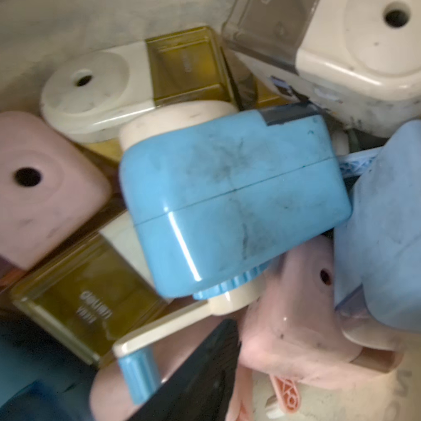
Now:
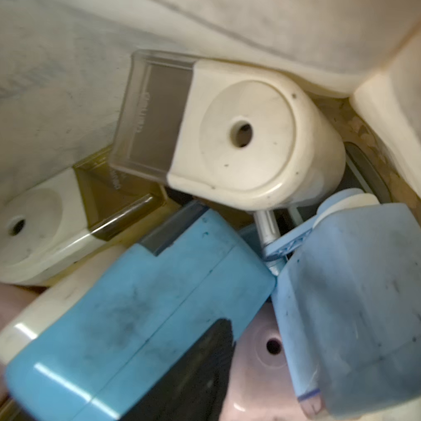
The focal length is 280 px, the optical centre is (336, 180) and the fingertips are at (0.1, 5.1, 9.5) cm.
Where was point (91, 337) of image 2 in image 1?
[197, 158]
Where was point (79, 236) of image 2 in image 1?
[142, 107]
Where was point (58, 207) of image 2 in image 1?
[125, 73]
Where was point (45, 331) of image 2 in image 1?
[167, 133]
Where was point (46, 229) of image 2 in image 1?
[112, 90]
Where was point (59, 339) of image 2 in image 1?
[173, 145]
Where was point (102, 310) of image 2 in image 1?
[212, 142]
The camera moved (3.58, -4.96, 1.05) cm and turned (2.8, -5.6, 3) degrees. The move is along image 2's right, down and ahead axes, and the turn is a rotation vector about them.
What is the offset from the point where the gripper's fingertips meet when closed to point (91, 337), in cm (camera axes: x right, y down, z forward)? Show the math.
Same point in image 1: (197, 158)
Lens distortion: small
Corrected for the turn = (197, 158) rotated by (-2.8, 5.6, -3) degrees = (229, 179)
Shift in y = 179 - 337 = -158 px
Pixels from centre = 179 - 180 = -1 px
Depth = (focal length * move down - pixels from centre * move ahead) / shift = (280 * (-4.96) - (-1) * 1.05) / (-158) = (-1388.8 - (-1.05)) / (-158) = -1387.75 / (-158) = 8.8 cm
Right of the camera: about -7.7 cm
Down from the camera: about 4.6 cm
From the fingertips = (right, down, depth) - fingertips = (-7.7, 4.6, 8.8) - (0.1, 5.1, 9.5) = (-7.8, -0.5, -0.7) cm
Would closing now pinch that exact spot? no
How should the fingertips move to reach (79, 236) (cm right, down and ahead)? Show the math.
Same point in image 1: (142, 107)
Lens distortion: small
Corrected for the turn = (142, 107) rotated by (-2.8, 5.6, -3) degrees = (179, 134)
Shift in y = 134 - 236 = -102 px
Pixels from centre = 134 - 180 = -46 px
Depth = (focal length * move down - pixels from centre * move ahead) / shift = (280 * (-4.96) - (-46) * 1.05) / (-102) = (-1388.8 - (-48.3)) / (-102) = -1340.5 / (-102) = 13.1 cm
Right of the camera = (x - centre x) * depth / focal length = (79 - 336) * 13.1 / 280 = -12.0 cm
Down from the camera = (y - centre y) * depth / focal length = (236 - 180) * 13.1 / 280 = 2.6 cm
From the fingertips = (right, down, depth) - fingertips = (-12.0, 2.6, 13.1) - (0.1, 5.1, 9.5) = (-12.1, -2.5, 3.6) cm
Would closing now pinch that exact spot? no
